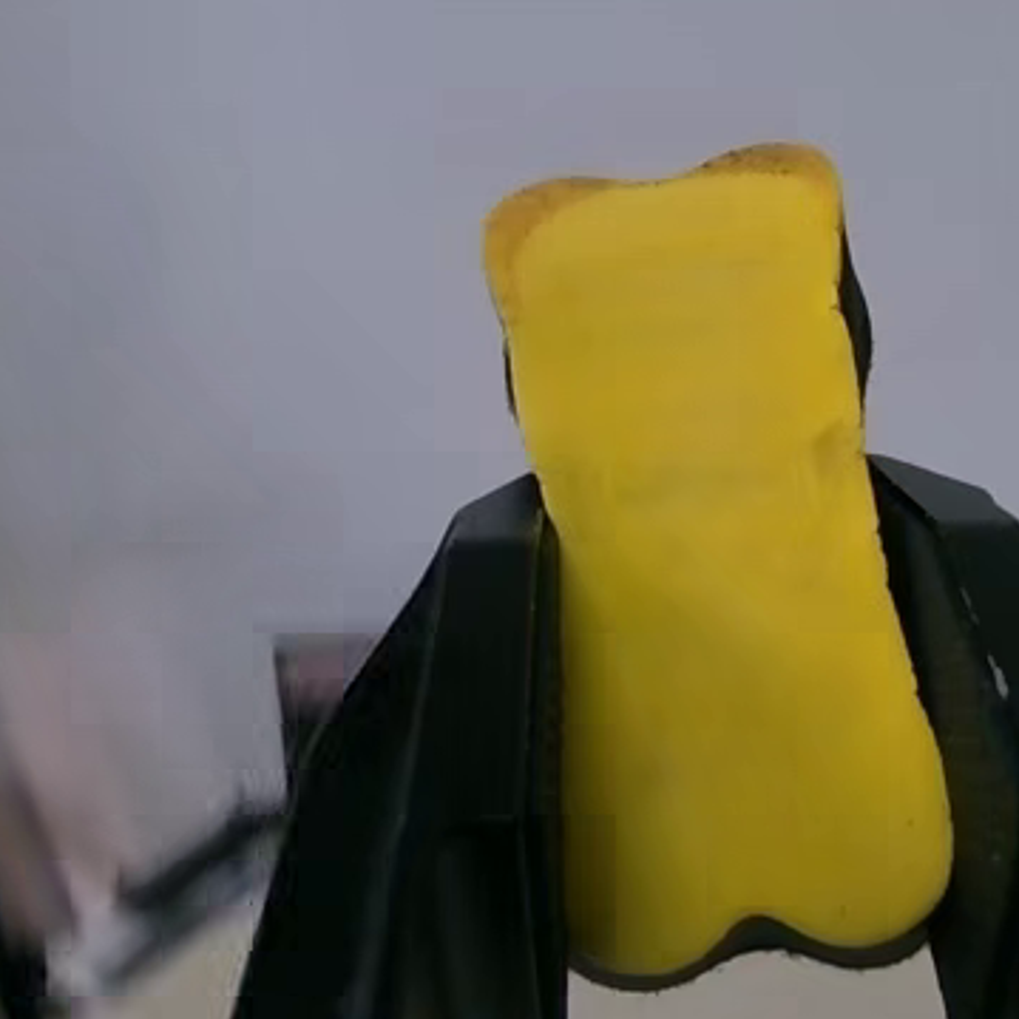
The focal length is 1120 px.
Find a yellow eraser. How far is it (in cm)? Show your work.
Pixel: (716, 560)
Opposite edges: (671, 181), (769, 938)
Size in the image = sqrt((769 - 671)^2 + (938 - 181)^2) = 763 px
Actual size: about 5.5 cm
Distance = focal length * actual size / size in the image = 1120 * 5.5 / 763 = 8.1 cm
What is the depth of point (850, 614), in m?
0.076
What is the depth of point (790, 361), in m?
0.082
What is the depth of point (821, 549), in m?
0.077
